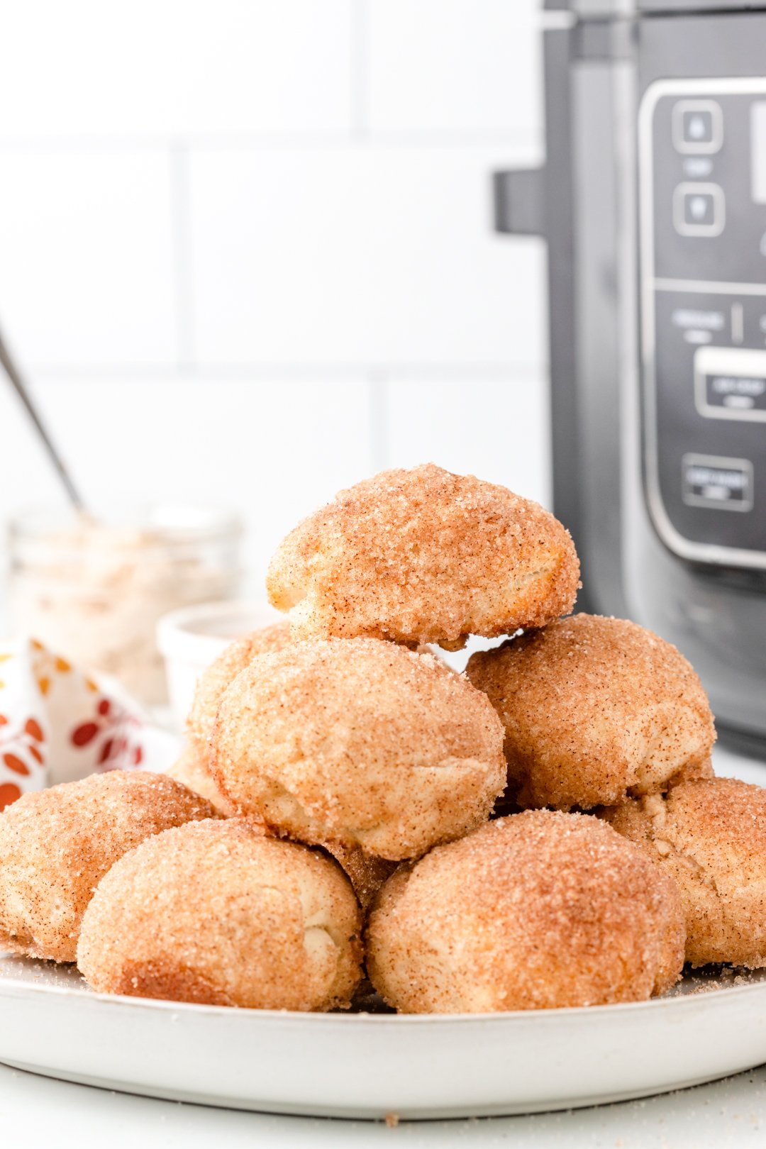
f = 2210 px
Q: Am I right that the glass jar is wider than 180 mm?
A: no
